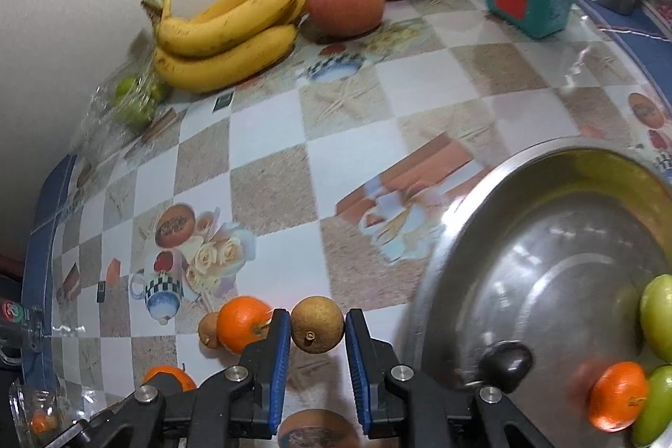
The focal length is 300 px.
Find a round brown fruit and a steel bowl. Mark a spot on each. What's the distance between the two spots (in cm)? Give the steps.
Round brown fruit: at (317, 324), depth ~ 12.0 cm
Steel bowl: at (460, 239), depth ~ 12.6 cm
Difference across the image ~ 7.6 cm
Depth difference = 12.6 - 12.0 = 0.6 cm
Total distance = sqrt(difference across the image**2 + depth difference**2) = sqrt(7.6**2 + 0.6**2) = 7.6 cm
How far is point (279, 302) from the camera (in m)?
0.184
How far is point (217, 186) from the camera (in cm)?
22.8
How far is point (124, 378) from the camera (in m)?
0.221
